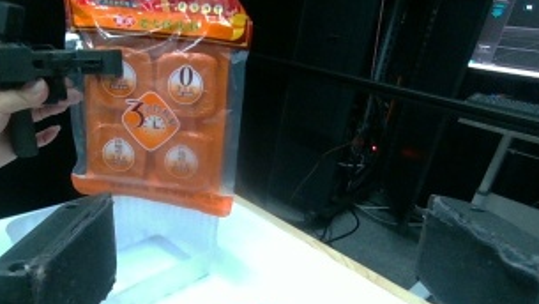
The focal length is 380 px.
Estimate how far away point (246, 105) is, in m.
1.734
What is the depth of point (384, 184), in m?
2.189
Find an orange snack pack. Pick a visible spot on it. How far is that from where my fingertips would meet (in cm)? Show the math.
Where the fingertips would meet: at (257, 226), depth ~ 11.2 cm
Orange snack pack: at (156, 119), depth ~ 40.6 cm
Forward = object depth - fingertip depth = 40.6 - 11.2 = 29.4 cm
Right of the fingertips ~ -8.3 cm
Down from the fingertips ~ -9.2 cm
Straight-line distance = sqrt(forward**2 + right**2 + down**2) = sqrt(29.4**2 + (-8.3)**2 + (-9.2)**2) = 31.9 cm
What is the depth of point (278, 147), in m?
1.771
